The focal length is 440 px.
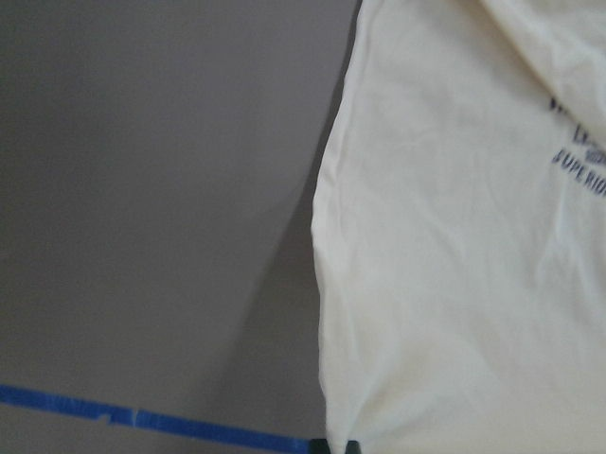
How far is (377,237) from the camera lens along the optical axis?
30.1 cm

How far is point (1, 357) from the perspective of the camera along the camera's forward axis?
261mm

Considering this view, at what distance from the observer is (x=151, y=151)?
28.1cm

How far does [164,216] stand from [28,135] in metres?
0.095

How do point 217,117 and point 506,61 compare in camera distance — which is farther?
point 506,61

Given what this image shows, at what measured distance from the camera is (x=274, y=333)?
0.286 meters

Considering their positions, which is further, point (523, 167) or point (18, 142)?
point (523, 167)

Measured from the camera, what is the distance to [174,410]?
27.3 centimetres

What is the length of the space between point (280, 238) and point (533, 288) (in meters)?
0.191

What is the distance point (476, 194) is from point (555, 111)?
0.080m

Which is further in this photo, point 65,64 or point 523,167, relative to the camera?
point 523,167

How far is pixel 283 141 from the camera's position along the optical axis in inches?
11.48

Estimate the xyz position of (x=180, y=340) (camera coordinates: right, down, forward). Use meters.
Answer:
(-0.078, 0.070, 0.278)

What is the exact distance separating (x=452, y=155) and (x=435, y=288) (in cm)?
9.5

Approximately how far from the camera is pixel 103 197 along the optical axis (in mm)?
276

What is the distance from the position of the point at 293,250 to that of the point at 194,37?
0.152 meters

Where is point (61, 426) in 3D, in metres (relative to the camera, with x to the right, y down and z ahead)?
(-0.145, 0.118, 0.263)

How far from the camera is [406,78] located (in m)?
0.311

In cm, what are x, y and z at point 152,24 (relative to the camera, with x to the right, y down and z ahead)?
(-9.6, -13.1, 28.1)

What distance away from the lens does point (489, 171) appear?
320 mm
